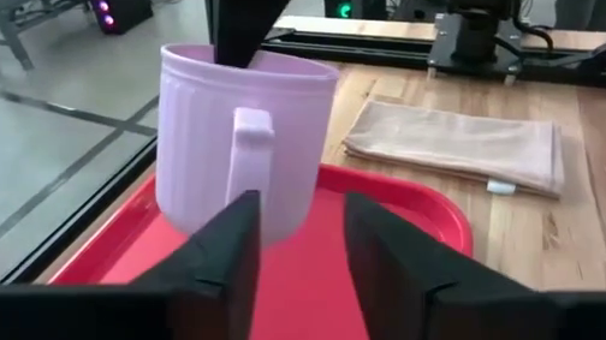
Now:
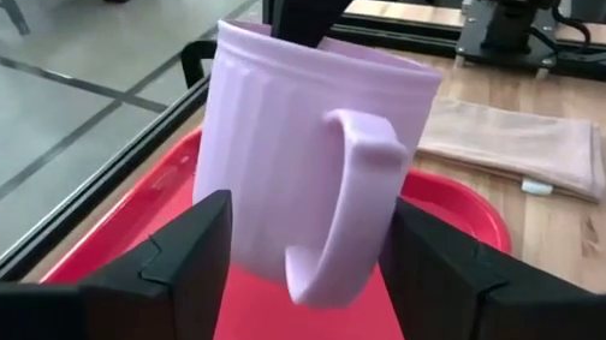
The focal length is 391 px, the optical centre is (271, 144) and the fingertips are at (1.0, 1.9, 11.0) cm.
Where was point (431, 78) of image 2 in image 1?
[322, 81]
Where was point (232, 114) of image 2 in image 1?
[172, 126]
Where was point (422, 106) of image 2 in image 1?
[321, 105]
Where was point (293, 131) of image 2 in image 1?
[216, 135]
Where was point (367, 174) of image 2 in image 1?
[250, 153]
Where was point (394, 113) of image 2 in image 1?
[295, 112]
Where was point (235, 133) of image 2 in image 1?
[175, 144]
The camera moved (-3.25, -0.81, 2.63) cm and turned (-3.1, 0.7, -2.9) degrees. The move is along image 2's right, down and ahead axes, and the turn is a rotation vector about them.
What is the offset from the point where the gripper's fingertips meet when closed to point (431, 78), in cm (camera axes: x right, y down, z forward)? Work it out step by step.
Same point in image 1: (322, 81)
Lens distortion: small
Without the rotation = (322, 81) rotated by (3.1, -0.7, 2.9) degrees = (321, 62)
Disparity in x = 321 - 431 = -110 px
Pixels from centre = 321 - 271 = 50 px
Depth = (focal length · move right - pixels from centre · move ahead) / disparity = (391 · (-3.25) - 50 · 2.63) / (-110) = (-1270.75 - 131.5) / (-110) = -1402.25 / (-110) = 12.7 cm
Right of the camera = (x - centre x) · depth / focal length = (431 - 271) · 12.7 / 391 = 5.2 cm
Down from the camera = (y - centre y) · depth / focal length = (78 - 144) · 12.7 / 391 = -2.1 cm
From the fingertips = (right, down, depth) - fingertips = (5.2, -2.1, 12.7) - (1.0, 1.9, 11.0) = (4.2, -4.0, 1.7) cm
Would the fingertips close on that exact spot? no
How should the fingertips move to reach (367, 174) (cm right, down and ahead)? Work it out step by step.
Same point in image 1: (250, 153)
Lens distortion: small
Without the rotation = (250, 153) rotated by (3.1, -0.7, 2.9) degrees = (245, 131)
Disparity in x = 245 - 367 = -122 px
Pixels from centre = 245 - 271 = -26 px
Depth = (focal length · move right - pixels from centre · move ahead) / disparity = (391 · (-3.25) - (-26) · 2.63) / (-122) = (-1270.75 - (-68.38)) / (-122) = -1202.37 / (-122) = 9.9 cm
Right of the camera = (x - centre x) · depth / focal length = (367 - 271) · 9.9 / 391 = 2.4 cm
Down from the camera = (y - centre y) · depth / focal length = (174 - 144) · 9.9 / 391 = 0.8 cm
From the fingertips = (right, down, depth) - fingertips = (2.4, 0.8, 9.9) - (1.0, 1.9, 11.0) = (1.4, -1.1, -1.1) cm
Would the fingertips close on that exact spot? maybe
